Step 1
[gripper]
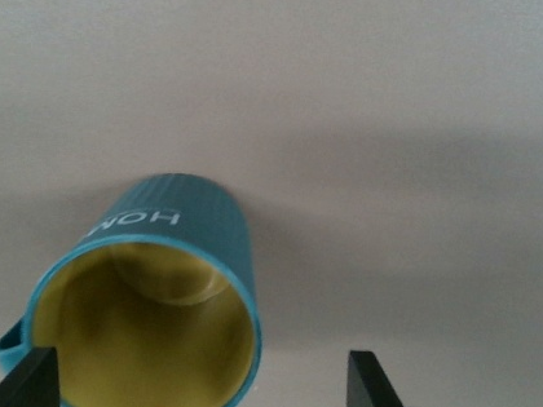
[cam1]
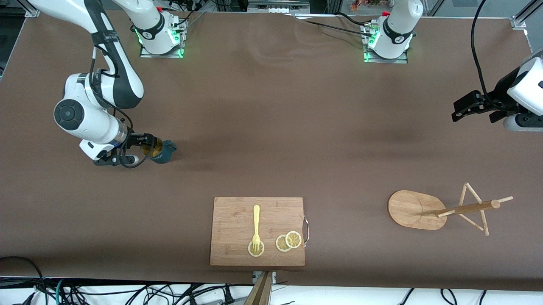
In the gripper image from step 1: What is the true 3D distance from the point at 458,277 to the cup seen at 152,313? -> 16.6 centimetres
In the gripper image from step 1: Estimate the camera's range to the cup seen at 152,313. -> 26.1 centimetres
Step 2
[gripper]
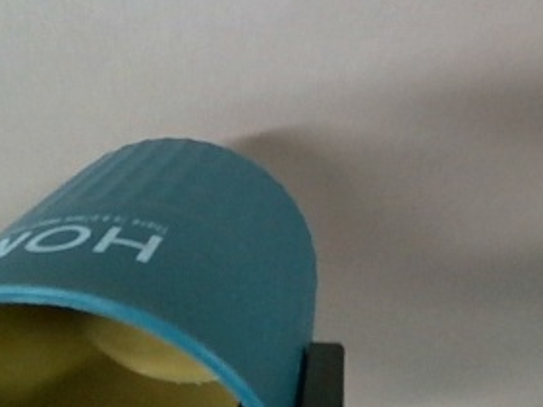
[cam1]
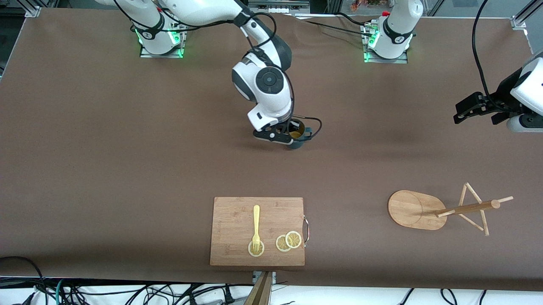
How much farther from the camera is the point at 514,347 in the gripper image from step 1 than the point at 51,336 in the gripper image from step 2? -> 8.6 centimetres
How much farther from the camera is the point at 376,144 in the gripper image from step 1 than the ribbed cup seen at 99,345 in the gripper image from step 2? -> 3.5 centimetres
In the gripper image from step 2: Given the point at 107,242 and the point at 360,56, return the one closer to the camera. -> The point at 107,242
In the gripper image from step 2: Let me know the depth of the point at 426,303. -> 27.0 centimetres
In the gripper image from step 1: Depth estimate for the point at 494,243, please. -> 27.6 centimetres
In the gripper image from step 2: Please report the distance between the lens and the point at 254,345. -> 13.2 centimetres
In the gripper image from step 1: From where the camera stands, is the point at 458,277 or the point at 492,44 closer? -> The point at 492,44
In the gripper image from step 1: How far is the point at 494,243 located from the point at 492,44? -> 10.4 centimetres
